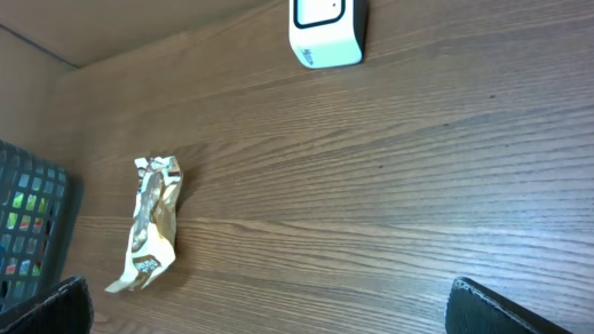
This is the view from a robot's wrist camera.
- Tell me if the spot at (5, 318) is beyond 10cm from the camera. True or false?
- false
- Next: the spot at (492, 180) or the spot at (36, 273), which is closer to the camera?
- the spot at (492, 180)
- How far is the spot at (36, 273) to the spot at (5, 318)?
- 69.8cm
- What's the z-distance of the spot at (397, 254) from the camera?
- 39.9cm
